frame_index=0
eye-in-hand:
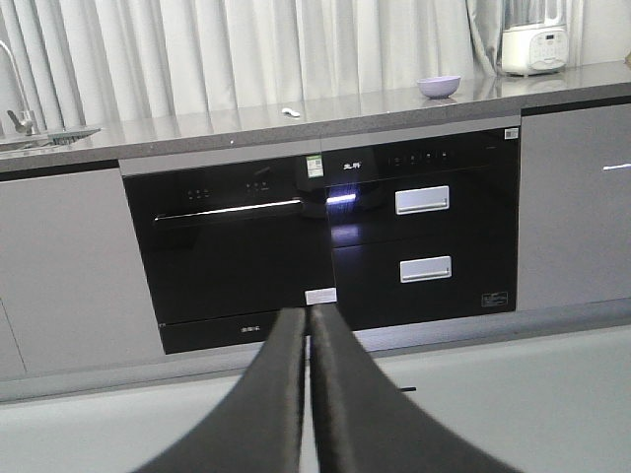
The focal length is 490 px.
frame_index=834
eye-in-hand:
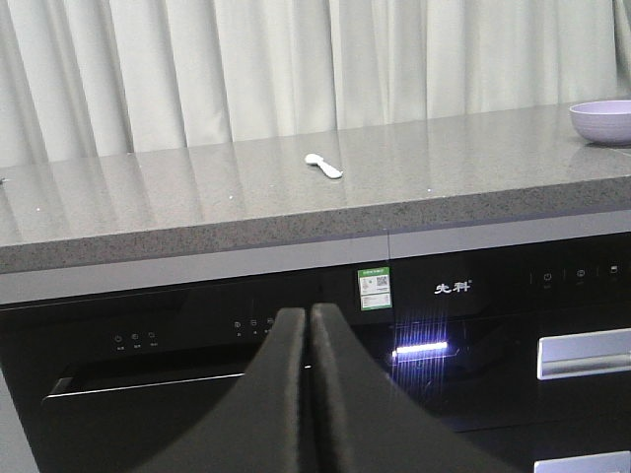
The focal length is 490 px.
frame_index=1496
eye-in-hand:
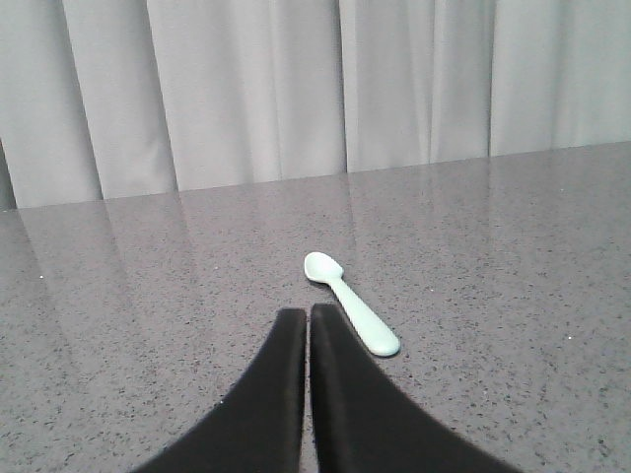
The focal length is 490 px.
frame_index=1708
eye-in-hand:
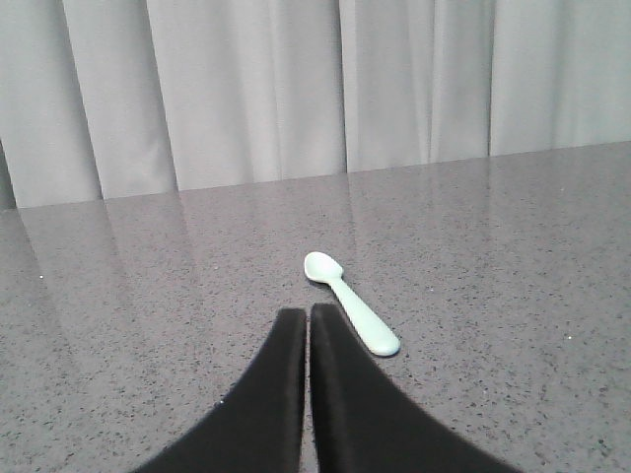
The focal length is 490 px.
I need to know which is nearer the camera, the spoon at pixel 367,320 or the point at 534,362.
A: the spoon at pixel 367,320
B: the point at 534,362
B: the point at 534,362
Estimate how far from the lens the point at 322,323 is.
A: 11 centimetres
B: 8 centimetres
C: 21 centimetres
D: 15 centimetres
A: 11 centimetres
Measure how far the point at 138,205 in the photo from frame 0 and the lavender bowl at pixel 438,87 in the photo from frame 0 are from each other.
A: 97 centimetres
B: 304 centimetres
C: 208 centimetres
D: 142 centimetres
A: 97 centimetres
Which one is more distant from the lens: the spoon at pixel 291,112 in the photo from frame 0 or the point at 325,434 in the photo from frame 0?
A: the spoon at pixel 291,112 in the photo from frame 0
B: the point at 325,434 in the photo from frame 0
A: the spoon at pixel 291,112 in the photo from frame 0
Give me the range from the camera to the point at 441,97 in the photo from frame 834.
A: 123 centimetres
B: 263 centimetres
A: 123 centimetres
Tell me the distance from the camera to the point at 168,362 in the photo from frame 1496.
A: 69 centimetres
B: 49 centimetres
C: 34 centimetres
C: 34 centimetres
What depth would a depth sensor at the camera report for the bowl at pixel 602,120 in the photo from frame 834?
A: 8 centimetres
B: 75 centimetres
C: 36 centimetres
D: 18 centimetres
B: 75 centimetres
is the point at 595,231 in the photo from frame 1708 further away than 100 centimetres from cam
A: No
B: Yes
A: No
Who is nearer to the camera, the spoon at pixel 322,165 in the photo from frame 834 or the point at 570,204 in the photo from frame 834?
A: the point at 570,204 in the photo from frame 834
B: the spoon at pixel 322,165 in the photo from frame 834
A: the point at 570,204 in the photo from frame 834
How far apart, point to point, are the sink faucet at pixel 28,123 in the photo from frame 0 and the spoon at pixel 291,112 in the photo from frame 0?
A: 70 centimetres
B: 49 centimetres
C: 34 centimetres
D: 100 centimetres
D: 100 centimetres
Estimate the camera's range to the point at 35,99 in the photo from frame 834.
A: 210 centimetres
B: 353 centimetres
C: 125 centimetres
C: 125 centimetres
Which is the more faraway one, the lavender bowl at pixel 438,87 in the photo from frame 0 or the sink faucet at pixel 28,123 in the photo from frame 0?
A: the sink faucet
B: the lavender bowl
A: the sink faucet
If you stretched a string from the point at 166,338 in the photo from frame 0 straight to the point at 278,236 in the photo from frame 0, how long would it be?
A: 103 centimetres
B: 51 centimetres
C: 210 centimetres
B: 51 centimetres
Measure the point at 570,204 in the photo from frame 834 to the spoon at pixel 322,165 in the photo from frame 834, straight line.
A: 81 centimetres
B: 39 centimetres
B: 39 centimetres
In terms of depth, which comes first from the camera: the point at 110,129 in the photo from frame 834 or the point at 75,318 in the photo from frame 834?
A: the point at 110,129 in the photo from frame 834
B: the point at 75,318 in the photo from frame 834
B: the point at 75,318 in the photo from frame 834
